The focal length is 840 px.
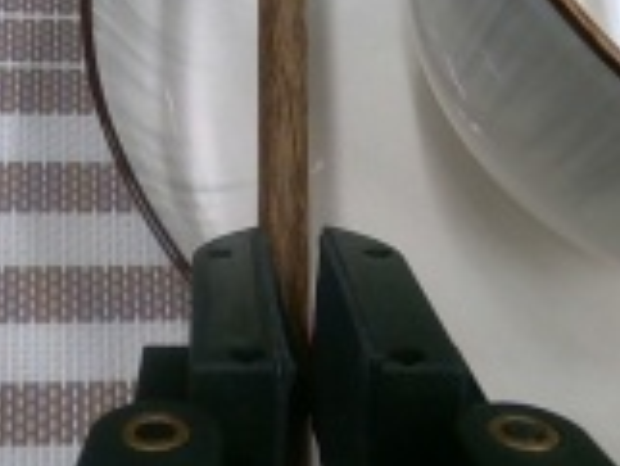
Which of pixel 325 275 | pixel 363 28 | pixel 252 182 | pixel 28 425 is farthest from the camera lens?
pixel 363 28

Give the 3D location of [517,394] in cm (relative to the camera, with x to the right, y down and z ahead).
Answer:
(3.8, 3.0, 15.8)

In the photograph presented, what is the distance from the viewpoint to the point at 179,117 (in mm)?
159

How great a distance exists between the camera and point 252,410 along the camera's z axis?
0.074 metres

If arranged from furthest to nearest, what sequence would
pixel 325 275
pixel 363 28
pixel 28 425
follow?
pixel 363 28 > pixel 28 425 > pixel 325 275

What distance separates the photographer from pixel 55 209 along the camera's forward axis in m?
0.160

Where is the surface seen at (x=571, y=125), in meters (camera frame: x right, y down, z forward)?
(0.034, -0.014, 0.115)

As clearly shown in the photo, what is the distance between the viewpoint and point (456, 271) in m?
0.167

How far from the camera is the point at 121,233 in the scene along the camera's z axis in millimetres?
161

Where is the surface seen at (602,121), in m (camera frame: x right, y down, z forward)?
(0.036, -0.014, 0.112)

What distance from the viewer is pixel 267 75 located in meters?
0.112

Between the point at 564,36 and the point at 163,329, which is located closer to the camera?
the point at 564,36

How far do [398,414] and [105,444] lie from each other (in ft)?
0.086

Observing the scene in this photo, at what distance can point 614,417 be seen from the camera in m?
0.159

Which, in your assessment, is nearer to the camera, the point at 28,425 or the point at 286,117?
the point at 286,117

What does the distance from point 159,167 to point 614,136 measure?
0.238 ft

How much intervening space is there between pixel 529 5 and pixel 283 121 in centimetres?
3.4

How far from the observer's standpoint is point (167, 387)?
86 mm

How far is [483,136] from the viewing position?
13.5cm

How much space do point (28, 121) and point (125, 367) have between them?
55 mm

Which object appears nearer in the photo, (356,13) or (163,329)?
(163,329)

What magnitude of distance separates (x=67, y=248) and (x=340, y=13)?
0.257ft
